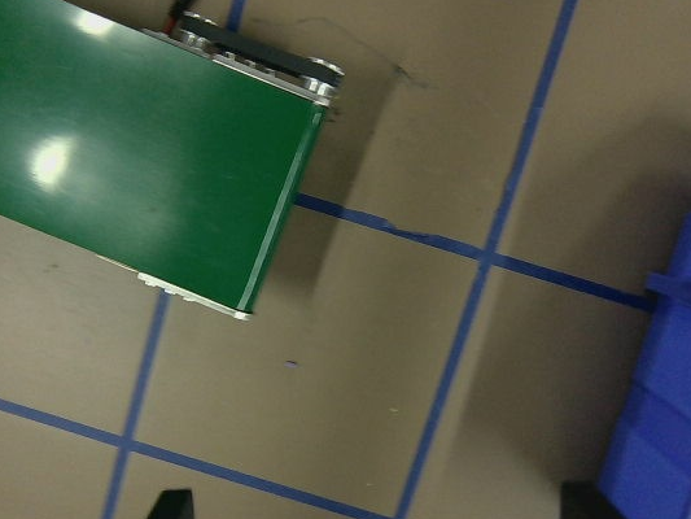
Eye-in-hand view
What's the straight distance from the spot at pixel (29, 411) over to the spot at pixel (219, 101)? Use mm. They're about 318 millimeters apart.
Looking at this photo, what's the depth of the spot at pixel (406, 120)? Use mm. Close to 465 millimeters.
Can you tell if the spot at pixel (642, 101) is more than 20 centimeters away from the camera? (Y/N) Y.
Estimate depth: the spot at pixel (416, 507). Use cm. 50.5 centimeters.
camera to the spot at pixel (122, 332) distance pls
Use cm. 49.1 centimeters.
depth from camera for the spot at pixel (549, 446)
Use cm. It's about 49.5 centimeters away.
